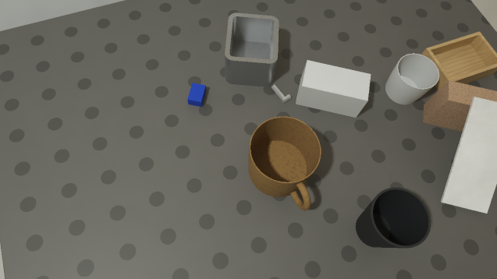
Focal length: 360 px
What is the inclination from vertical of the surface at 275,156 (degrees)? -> 90
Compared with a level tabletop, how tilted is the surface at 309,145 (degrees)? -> 88
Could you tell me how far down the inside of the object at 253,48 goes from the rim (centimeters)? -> 6.3
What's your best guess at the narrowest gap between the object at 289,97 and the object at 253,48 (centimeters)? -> 0.6
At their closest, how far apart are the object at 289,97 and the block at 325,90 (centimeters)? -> 1.0
